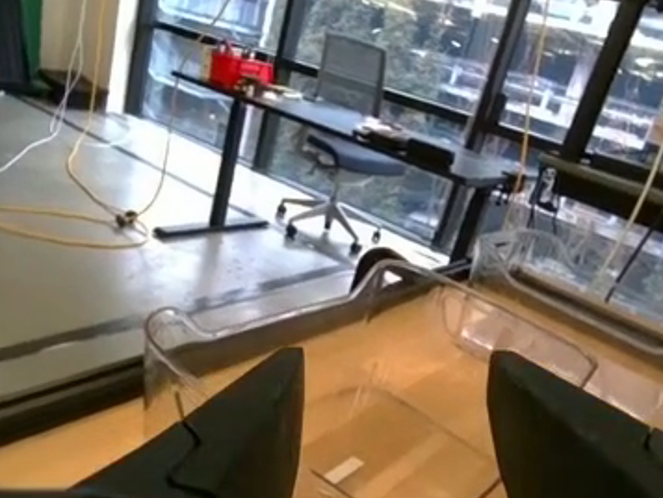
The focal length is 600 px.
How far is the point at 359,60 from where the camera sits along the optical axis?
372.9 cm

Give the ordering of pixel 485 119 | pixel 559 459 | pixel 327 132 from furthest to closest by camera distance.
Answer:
pixel 485 119 → pixel 327 132 → pixel 559 459

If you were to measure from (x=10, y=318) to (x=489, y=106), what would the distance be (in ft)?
9.261

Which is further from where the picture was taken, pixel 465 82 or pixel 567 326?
pixel 465 82

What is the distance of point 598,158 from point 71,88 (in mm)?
4805

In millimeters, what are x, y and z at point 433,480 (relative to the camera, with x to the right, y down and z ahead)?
(70, 157, 403)

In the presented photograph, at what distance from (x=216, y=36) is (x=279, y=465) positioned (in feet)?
16.974

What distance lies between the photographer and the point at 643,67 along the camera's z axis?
2876mm

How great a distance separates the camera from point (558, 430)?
0.076m

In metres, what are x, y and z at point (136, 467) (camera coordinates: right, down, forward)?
(-0.021, 0.023, 0.063)

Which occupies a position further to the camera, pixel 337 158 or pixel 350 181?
pixel 350 181

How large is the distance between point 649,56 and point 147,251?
2573 mm

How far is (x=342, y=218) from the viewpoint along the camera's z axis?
12.119 feet

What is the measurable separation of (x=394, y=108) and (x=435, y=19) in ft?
1.989

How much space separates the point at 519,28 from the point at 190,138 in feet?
8.931

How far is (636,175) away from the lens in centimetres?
116.7

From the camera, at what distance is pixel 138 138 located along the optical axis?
4.831 metres

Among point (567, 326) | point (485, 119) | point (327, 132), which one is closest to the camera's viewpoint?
point (567, 326)

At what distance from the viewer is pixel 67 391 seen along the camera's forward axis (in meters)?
0.371

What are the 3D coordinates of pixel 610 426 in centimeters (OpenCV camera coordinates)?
(3.5, 2.2, 7.3)

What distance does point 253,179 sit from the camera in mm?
4453

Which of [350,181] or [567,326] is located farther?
[350,181]

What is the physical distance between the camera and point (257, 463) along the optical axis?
0.234 feet
